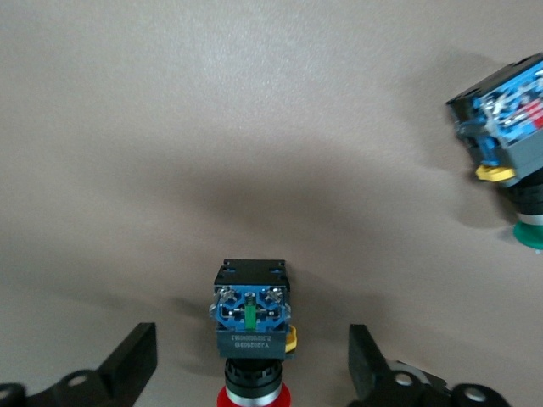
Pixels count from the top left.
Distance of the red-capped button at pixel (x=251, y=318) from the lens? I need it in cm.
15.5 centimetres

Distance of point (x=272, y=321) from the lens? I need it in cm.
15.6 centimetres

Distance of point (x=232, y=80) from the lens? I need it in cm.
15.2 centimetres

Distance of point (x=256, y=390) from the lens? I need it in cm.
16.6 centimetres

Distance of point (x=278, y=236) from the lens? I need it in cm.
17.2 centimetres

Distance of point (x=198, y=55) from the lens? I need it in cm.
14.9 centimetres

